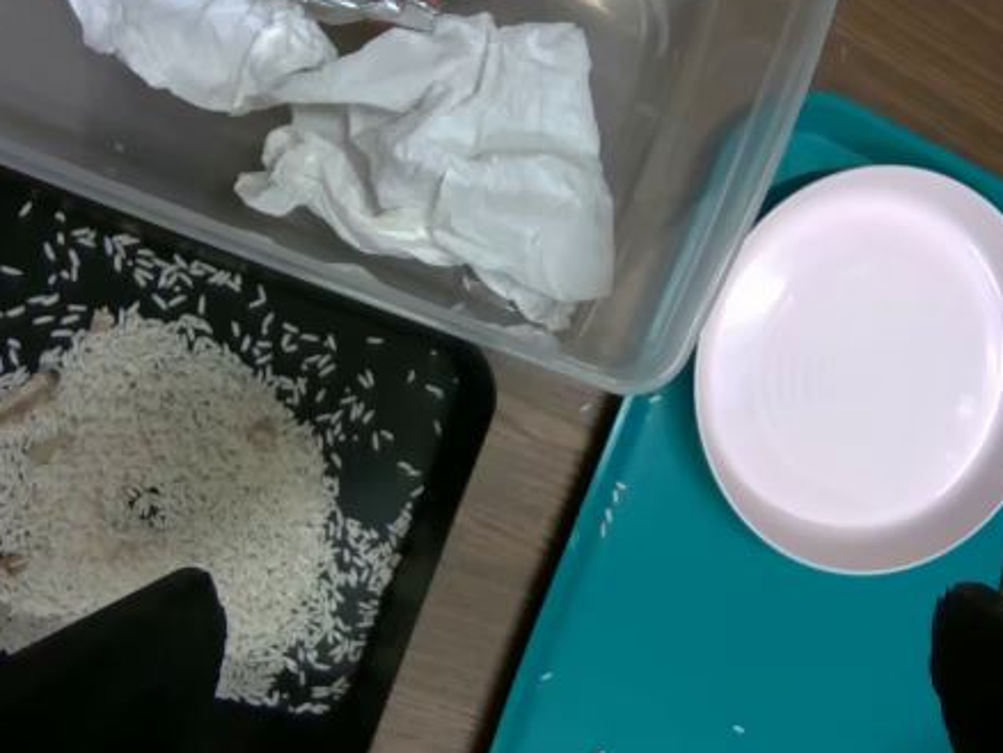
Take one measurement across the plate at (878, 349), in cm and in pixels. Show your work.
Physical span ≈ 18.6 cm
Edges: (791, 555), (965, 186)
Span in pixels = √((965 − 791)² + (555 − 186)²) = 408 px
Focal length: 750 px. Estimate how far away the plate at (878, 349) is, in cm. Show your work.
Distance = focal length × physical span ÷ span in pixels = 750 × 18.6 ÷ 408 = 34.2 cm
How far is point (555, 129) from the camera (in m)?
0.28
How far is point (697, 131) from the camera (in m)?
0.32
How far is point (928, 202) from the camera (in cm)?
34.2
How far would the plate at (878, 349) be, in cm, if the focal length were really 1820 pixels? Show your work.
Distance = focal length × physical span ÷ span in pixels = 1820 × 18.6 ÷ 408 = 83.0 cm
